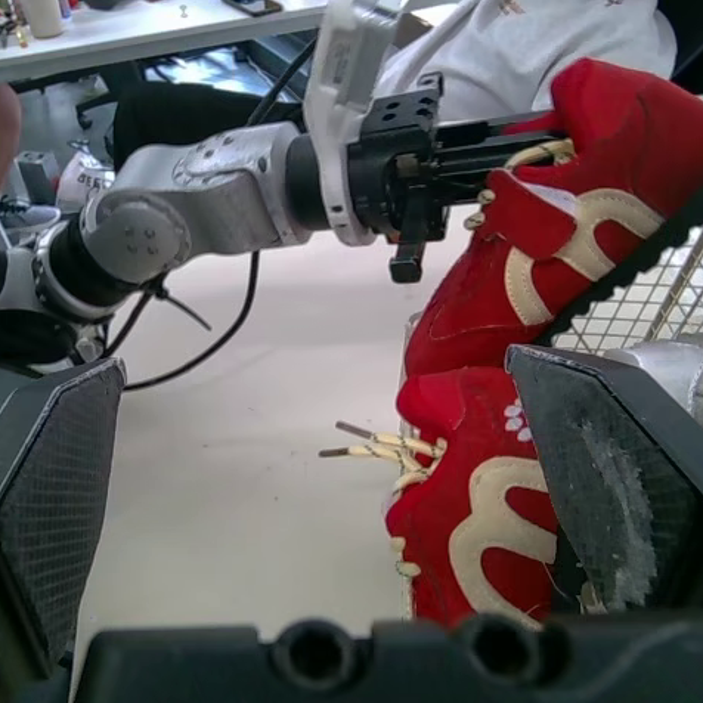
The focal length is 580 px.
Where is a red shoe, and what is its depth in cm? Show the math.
Pixel: (566, 234)
Edge pixels: (486, 189), (622, 285)
Span in pixels = √((622 − 486)² + (285 − 189)²) = 166 px
Physical span ≈ 6.1 cm
Distance from the camera = focal length × physical span ÷ span in pixels = 580 × 6.1 ÷ 166 = 21.3 cm
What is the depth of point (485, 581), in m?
0.204
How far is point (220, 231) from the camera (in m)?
0.298
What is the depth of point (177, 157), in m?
0.307
